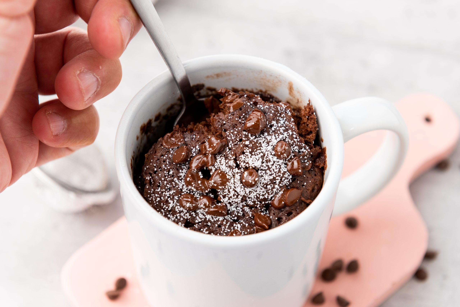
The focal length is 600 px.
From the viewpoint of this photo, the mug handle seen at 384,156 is 257 mm away.
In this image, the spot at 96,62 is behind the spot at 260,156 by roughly 33 mm.
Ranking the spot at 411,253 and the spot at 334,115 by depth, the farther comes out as the spot at 411,253.
